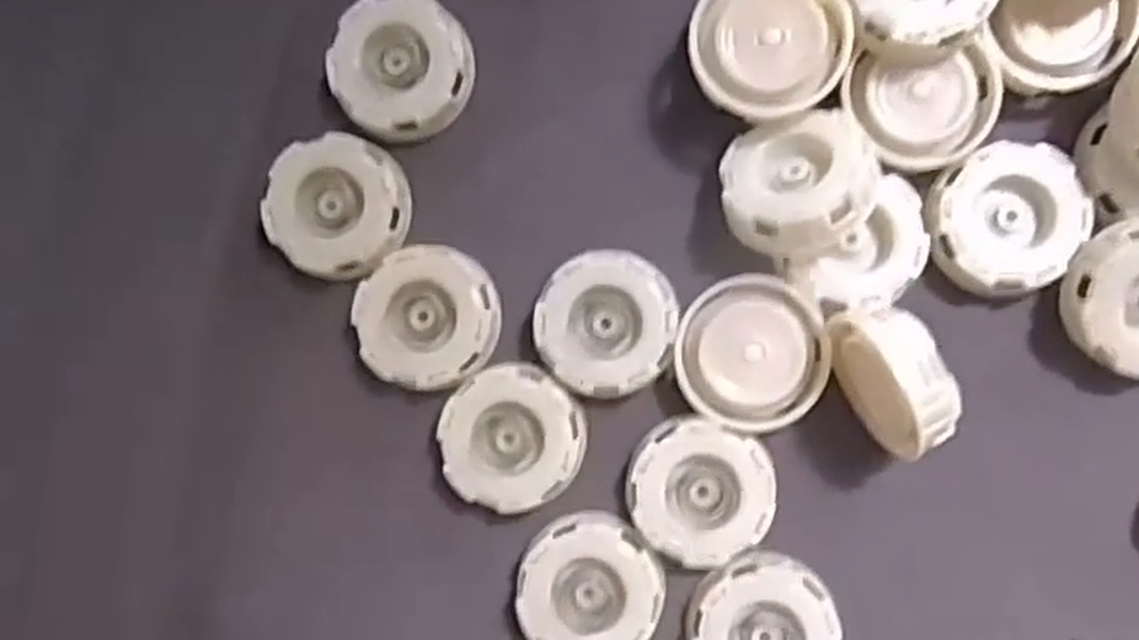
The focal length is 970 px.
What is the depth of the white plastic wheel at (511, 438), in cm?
43.6
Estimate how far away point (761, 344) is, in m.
0.42
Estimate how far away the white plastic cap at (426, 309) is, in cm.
44.2
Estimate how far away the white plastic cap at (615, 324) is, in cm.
43.3
